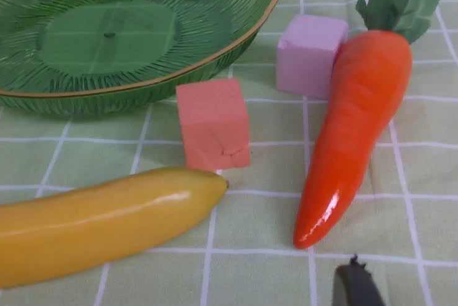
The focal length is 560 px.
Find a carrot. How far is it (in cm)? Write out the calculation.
Pixel: (373, 66)
Endpoints: (331, 81), (399, 106)
Span in the image = √((399 − 331)² + (106 − 81)²) = 72 px
Actual span ≈ 3.8 cm
Distance = focal length × actual span / span in the image = 560 × 3.8 / 72 = 29.6 cm
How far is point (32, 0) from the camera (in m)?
0.46
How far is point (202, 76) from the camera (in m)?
0.34
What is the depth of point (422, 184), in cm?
29.4
